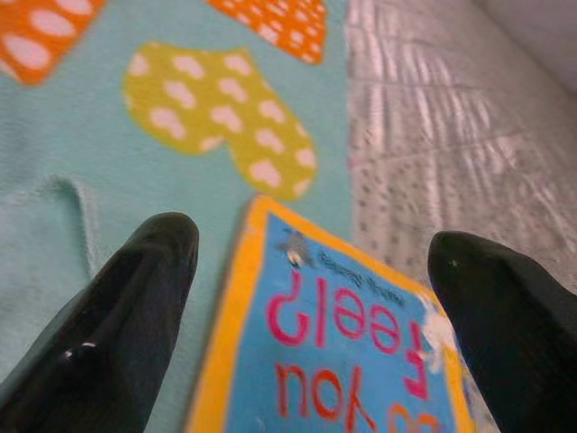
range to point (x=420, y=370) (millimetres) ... 204
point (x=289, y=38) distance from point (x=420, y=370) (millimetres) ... 287
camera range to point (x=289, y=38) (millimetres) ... 330
